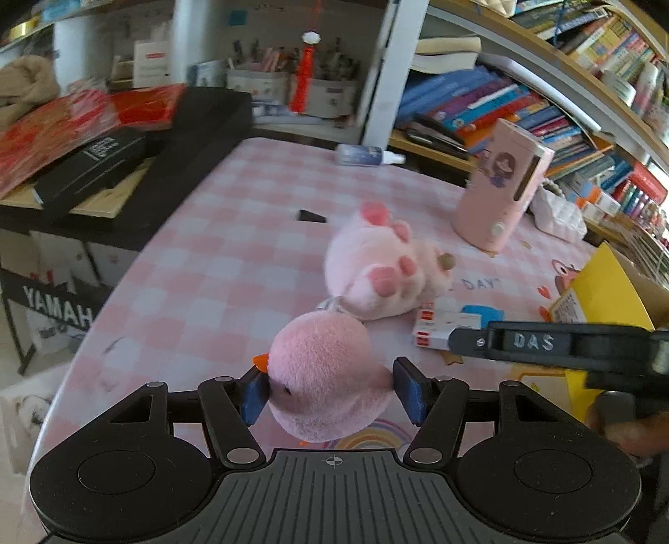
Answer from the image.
Of the spot at (338, 355) and the spot at (210, 230), the one in front from the camera's view is the spot at (338, 355).
From where the picture was taken, the spot at (336, 211) is about 0.36 meters away.
The spot at (467, 158) is at a depth of 0.52 meters.
